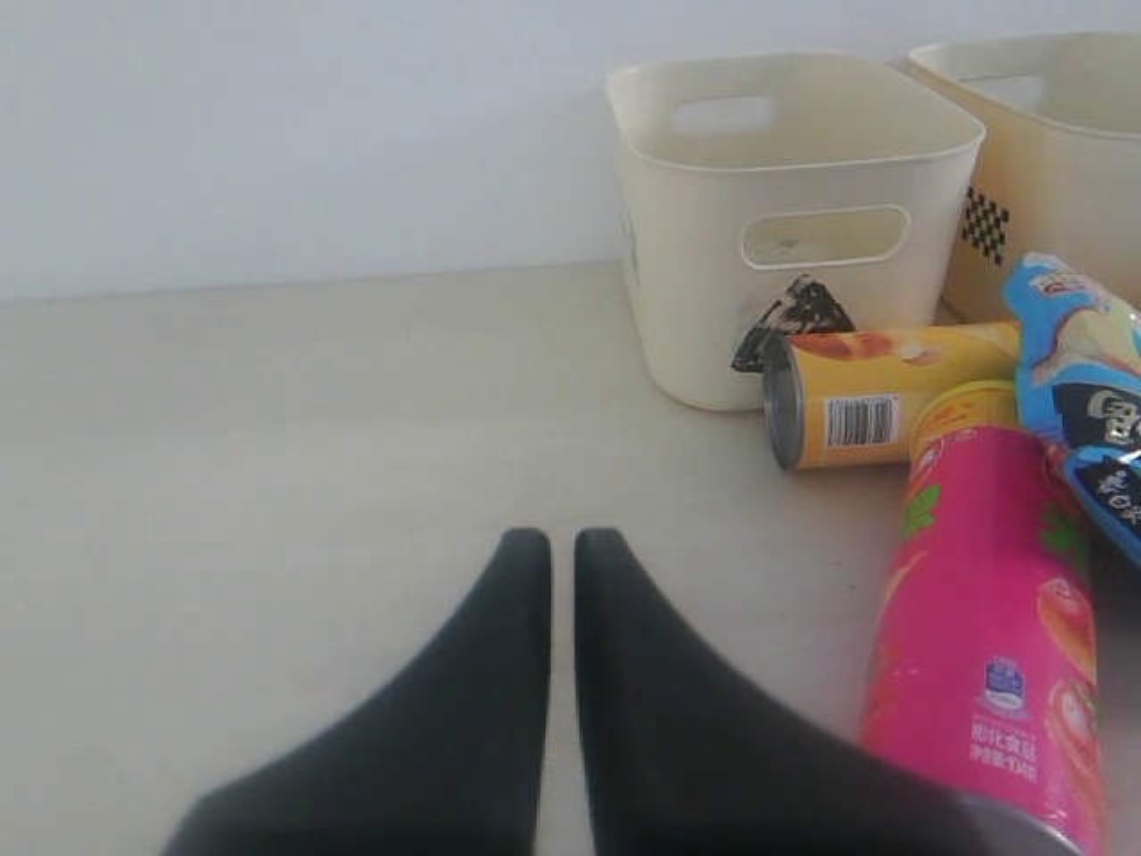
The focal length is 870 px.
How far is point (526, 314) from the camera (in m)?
0.63
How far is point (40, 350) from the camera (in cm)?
61.3
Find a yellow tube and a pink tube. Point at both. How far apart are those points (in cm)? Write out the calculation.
Yellow tube: at (876, 391), depth ~ 40.7 cm
Pink tube: at (990, 626), depth ~ 27.4 cm
Gap in the image plane ~ 7.3 cm
Depth gap = 40.7 - 27.4 = 13.3 cm
Distance = sqrt(gap in the image plane**2 + depth gap**2) = sqrt(7.3**2 + 13.3**2) = 15.2 cm
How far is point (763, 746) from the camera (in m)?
0.07
